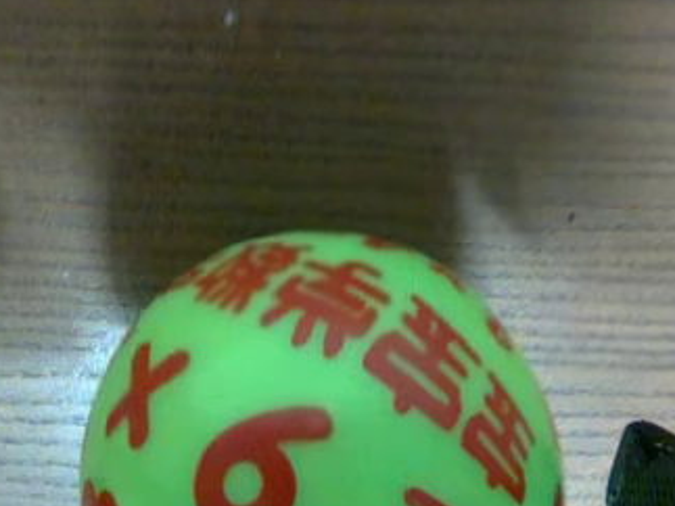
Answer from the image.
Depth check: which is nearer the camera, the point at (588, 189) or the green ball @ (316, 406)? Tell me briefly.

The green ball @ (316, 406), it seems.

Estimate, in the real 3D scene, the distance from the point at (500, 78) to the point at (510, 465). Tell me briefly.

Close to 0.070 m.

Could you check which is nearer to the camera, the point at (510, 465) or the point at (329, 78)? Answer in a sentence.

The point at (510, 465) is closer to the camera.

